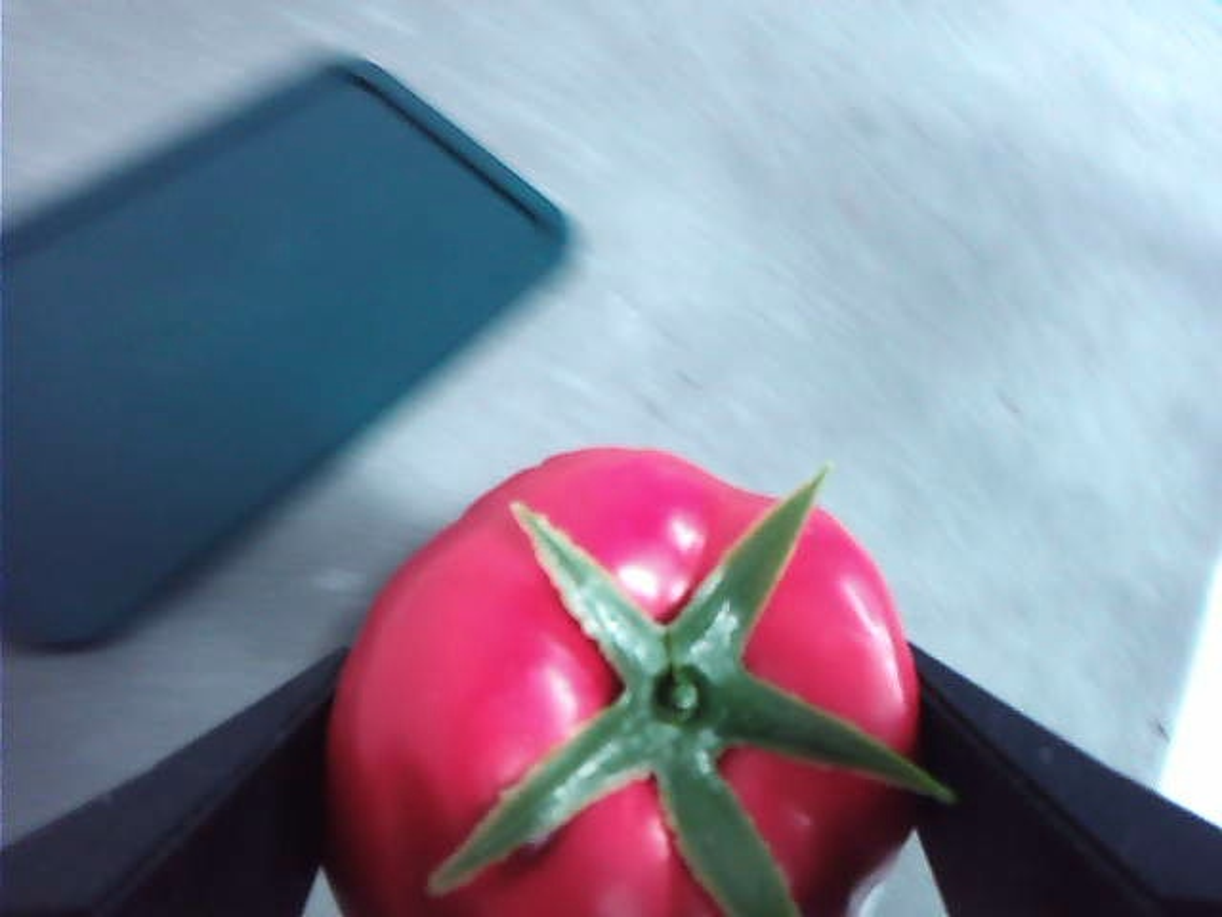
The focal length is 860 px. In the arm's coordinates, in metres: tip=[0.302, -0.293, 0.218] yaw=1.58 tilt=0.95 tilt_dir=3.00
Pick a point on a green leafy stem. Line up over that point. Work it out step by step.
Green leafy stem: at (673, 694)
Going straight down, the gripper lands at: (632, 667)
Offset right in the image ≈ 0.001 m
Offset up in the image ≈ -0.010 m
Image right, in the arm's axes = (cos(yaw), sin(yaw)) = (cos(1.58), sin(1.58)) = (-0.009, 1.000)
Image up, in the arm's axes = (-sin(yaw), cos(yaw)) = (-1.000, -0.009)
Move = offset right * image right + offset up * image up = 0.001 * (-0.009, 1.000) + (-0.010) * (-1.000, -0.009) = (0.010, 0.001) m
New position = tip + move = (0.302, -0.293) + (0.010, 0.001) = (0.312, -0.292) m
Distance to move = sqrt(0.010^2 + 0.001^2) = 0.010 m
Lined up before moving (within 0.02 m)? 0.010 < 0.02, so yes
